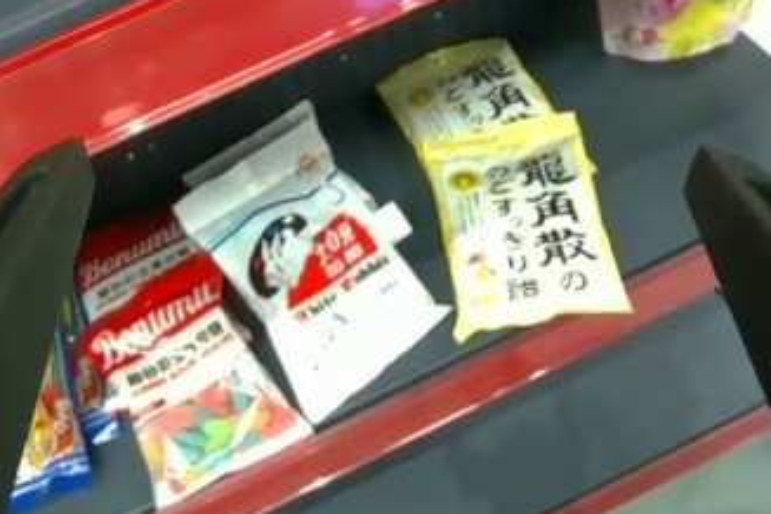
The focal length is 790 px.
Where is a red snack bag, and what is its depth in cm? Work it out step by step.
Pixel: (173, 357)
Edges: (137, 294), (236, 471)
Size in the image = √((236 − 137)² + (471 − 294)²) = 203 px
Real size ≈ 16.3 cm
Distance from the camera = focal length × real size / size in the image = 790 × 16.3 / 203 = 63.4 cm
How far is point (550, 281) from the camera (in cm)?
59.9
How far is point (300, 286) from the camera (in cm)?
62.0
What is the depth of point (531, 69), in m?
0.745
